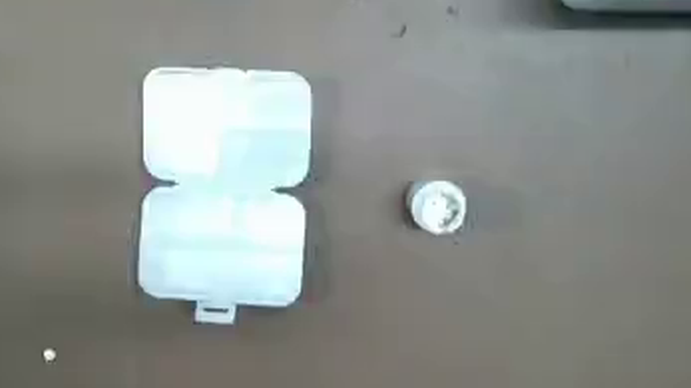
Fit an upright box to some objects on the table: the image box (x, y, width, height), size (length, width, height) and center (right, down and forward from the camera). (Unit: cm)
1. white plastic bin: [137, 68, 176, 256], [16.1, 10.9, 2.4], [-8.0, 0.0, 51.0] cm

